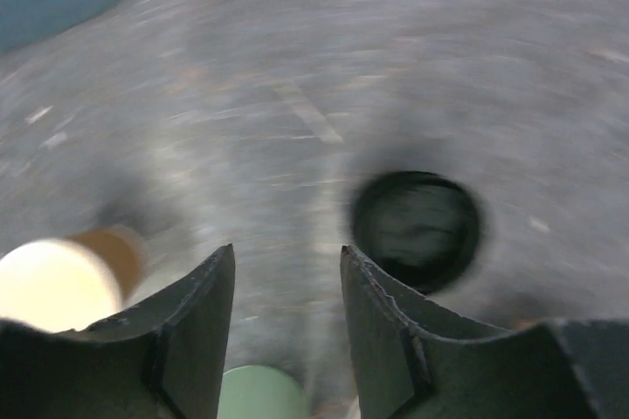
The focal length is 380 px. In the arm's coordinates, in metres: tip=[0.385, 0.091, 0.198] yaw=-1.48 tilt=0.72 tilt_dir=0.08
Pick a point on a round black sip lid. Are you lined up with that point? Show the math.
Round black sip lid: pixel (415, 223)
Going straight down, the gripper lands at: (287, 194)
Error right in the picture: about 0.095 m
Error up in the picture: about -0.015 m
Picture right, in the arm's axes = (cos(yaw), sin(yaw)) = (cos(-1.48), sin(-1.48)) = (0.091, -0.996)
Picture up, in the arm's axes = (-sin(yaw), cos(yaw)) = (0.996, 0.091)
Move = error right * picture right + error up * picture up = 0.095 * (0.091, -0.996) + (-0.015) * (0.996, 0.091) = (-0.006, -0.096) m
Goal = tip + move = (0.385, 0.091) + (-0.006, -0.096) = (0.379, -0.005) m
Length of the move = sqrt((-0.006)^2 + (-0.096)^2) = 0.096 m
Lined up (within 0.02 m)? 0.096 >= 0.02, so no
